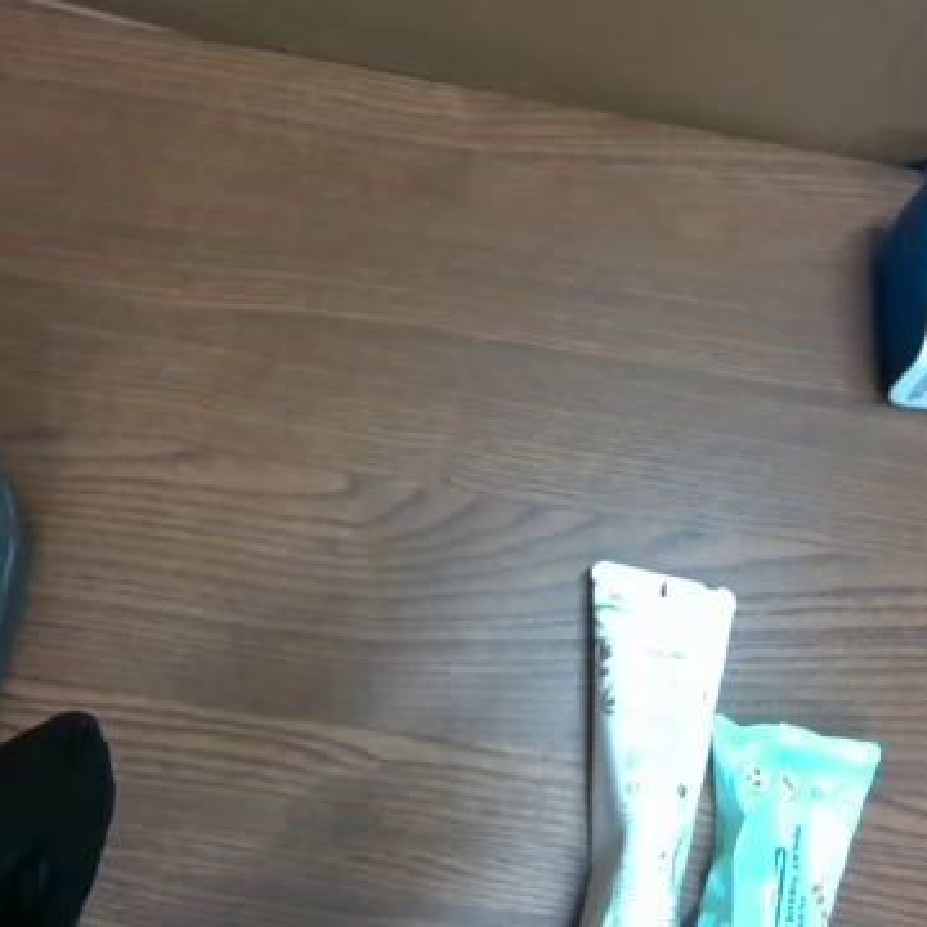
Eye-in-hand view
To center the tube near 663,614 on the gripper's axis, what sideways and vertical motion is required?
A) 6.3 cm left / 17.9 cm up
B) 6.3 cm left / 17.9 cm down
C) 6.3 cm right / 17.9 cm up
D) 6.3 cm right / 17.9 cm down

D

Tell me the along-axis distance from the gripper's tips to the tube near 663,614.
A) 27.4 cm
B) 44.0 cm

A

